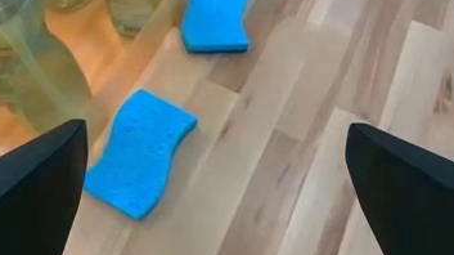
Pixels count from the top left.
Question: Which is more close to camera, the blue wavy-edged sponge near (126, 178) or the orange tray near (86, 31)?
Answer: The blue wavy-edged sponge

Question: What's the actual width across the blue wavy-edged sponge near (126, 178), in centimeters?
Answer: About 6.2 cm

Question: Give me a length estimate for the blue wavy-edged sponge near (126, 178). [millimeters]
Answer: About 106 mm

